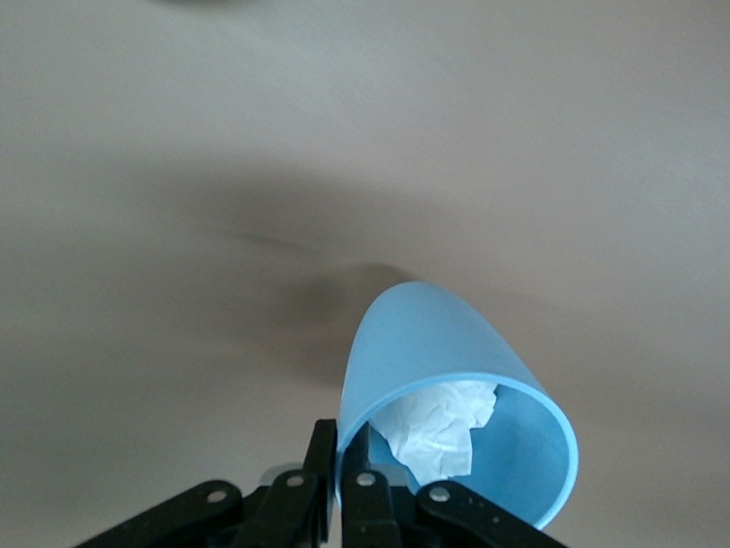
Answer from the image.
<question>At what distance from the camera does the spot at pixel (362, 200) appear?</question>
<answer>It's about 266 mm away.</answer>
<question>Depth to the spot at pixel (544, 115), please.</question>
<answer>The spot at pixel (544, 115) sits about 265 mm away.</answer>
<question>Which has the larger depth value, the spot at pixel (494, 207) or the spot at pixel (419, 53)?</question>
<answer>That would be the spot at pixel (494, 207).</answer>
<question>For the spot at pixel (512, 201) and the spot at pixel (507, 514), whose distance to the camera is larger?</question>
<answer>I think the spot at pixel (512, 201).</answer>
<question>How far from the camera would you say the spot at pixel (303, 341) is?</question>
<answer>Estimated at 292 mm.</answer>
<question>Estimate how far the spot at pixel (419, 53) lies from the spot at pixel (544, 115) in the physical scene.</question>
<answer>~85 mm</answer>
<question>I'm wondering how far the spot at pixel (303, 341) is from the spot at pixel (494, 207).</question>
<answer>I get 151 mm.</answer>
